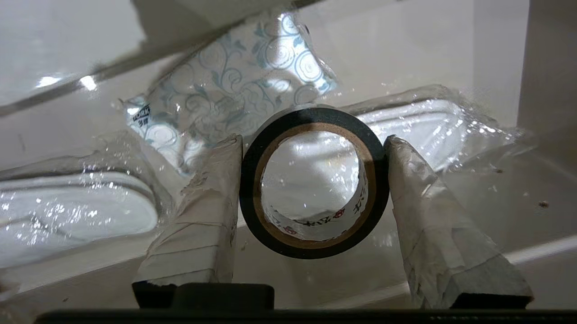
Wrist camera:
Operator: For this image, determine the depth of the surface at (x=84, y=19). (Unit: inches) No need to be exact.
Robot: Approximately 10 inches.
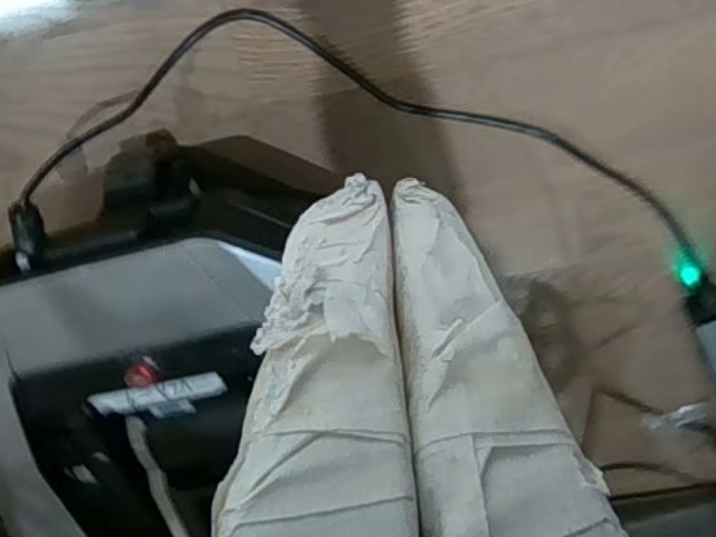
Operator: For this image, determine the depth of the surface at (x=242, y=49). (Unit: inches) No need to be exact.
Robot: Approximately 31 inches.
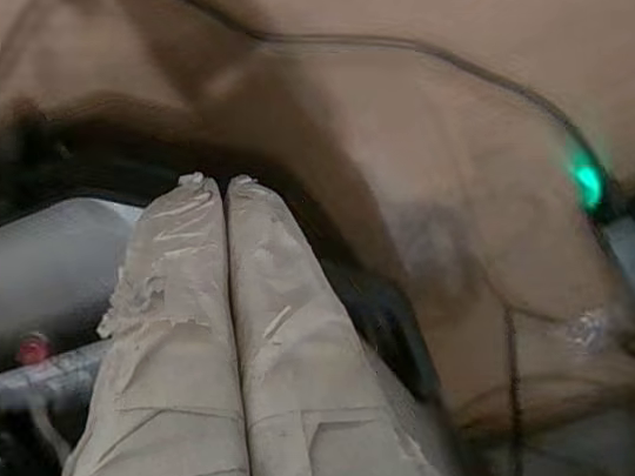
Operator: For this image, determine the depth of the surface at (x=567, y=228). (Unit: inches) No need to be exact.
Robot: Approximately 36 inches.
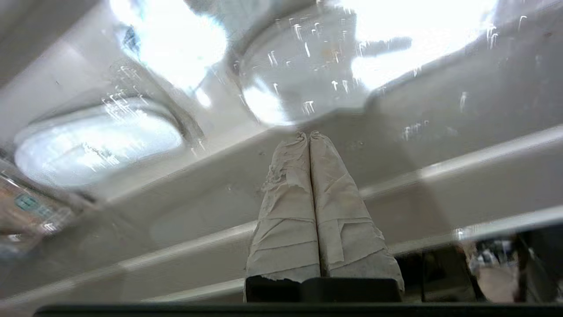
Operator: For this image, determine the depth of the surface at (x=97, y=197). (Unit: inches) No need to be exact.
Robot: Approximately 21 inches.
